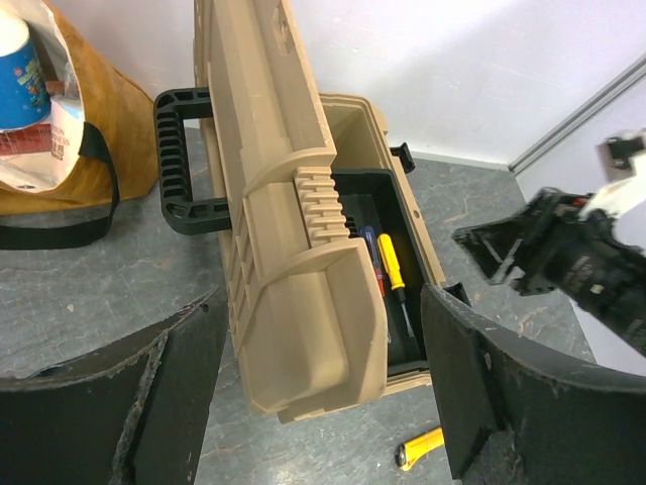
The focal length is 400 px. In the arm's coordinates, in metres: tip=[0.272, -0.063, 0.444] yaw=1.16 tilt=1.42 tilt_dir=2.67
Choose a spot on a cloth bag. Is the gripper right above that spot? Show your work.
Cloth bag: pixel (99, 179)
Going straight down, the gripper lands at: (285, 335)
Gap right in the picture ≈ -0.160 m
Gap up in the picture ≈ 0.218 m
Picture right, in the arm's axes = (cos(yaw), sin(yaw)) = (cos(1.16), sin(1.16)) = (0.399, 0.917)
Picture up, in the arm's axes = (-sin(yaw), cos(yaw)) = (-0.917, 0.399)
Move = gap right × picture right + gap up × picture up = -0.160 × (0.399, 0.917) + 0.218 × (-0.917, 0.399) = (-0.264, -0.060) m
Target = tip + move = (0.272, -0.063) + (-0.264, -0.060) = (0.008, -0.123) m
Distance to move = √((-0.264)² + (-0.060)²) = 0.271 m
Lined up (within 0.02 m)? 0.271 ≥ 0.02, so no
